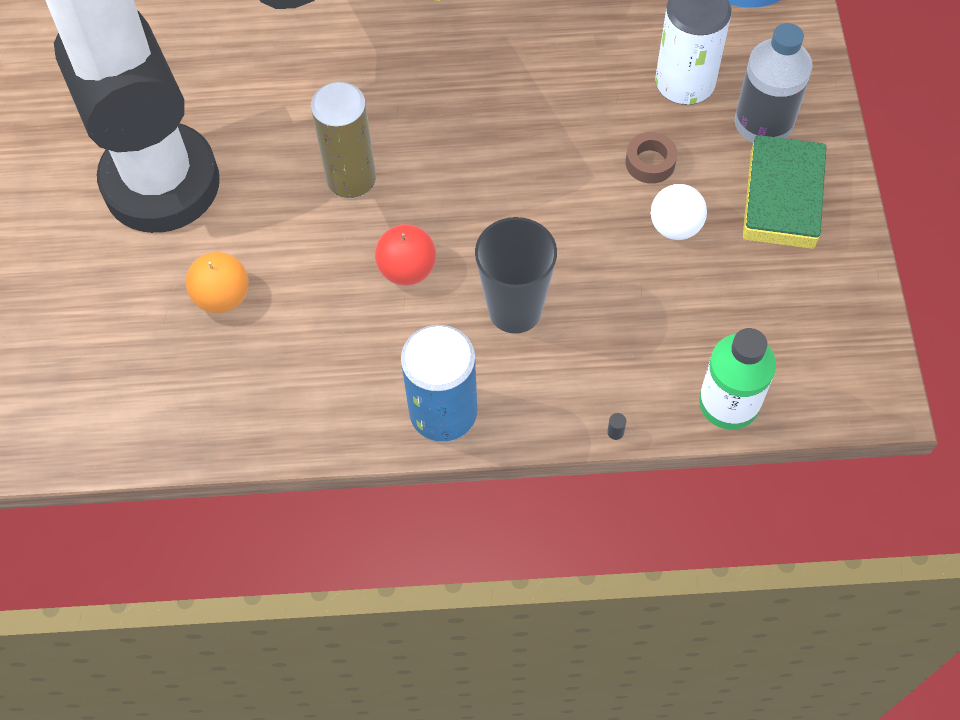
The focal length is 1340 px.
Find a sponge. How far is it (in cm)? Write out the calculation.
Position in the image: (785, 192)
Edge pixels: (747, 188), (822, 195)
Span in the image = sqrt((822 - 747)^2 + (195 - 188)^2) = 75 px
Actual span ≈ 7.6 cm
Distance from the camera = focal length * actual span / span in the image = 1340 * 7.6 / 75 = 135.8 cm
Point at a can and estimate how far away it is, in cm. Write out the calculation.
Position in the image: (692, 49)
Edge pixels: (660, 45), (721, 55)
Span in the image = sqrt((721 - 660)^2 + (55 - 45)^2) = 62 px
Actual span ≈ 6.4 cm
Distance from the camera = focal length * actual span / span in the image = 1340 * 6.4 / 62 = 138.3 cm
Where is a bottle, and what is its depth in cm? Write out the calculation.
Position in the image: (774, 85)
Edge pixels: (745, 76), (804, 91)
Span in the image = sqrt((804 - 745)^2 + (91 - 76)^2) = 61 px
Actual span ≈ 6.1 cm
Distance from the camera = focal length * actual span / span in the image = 1340 * 6.1 / 61 = 134.0 cm
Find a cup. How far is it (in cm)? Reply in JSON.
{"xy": [515, 264], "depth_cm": 132.0}
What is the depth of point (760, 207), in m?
1.361
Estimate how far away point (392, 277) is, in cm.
132.7
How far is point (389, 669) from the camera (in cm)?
121.4
